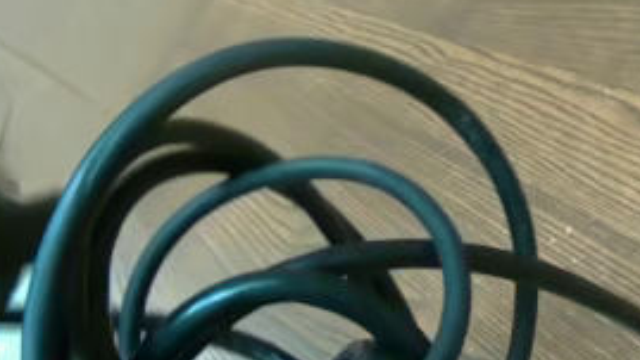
* **distance from camera to point (622, 270) (centimeters):** 36.2
* **distance from camera to point (343, 22) (centimeters):** 71.3
* **distance from camera to point (410, 141) (centimeters):** 54.6
* **distance from camera to point (210, 230) (centimeters):** 69.3
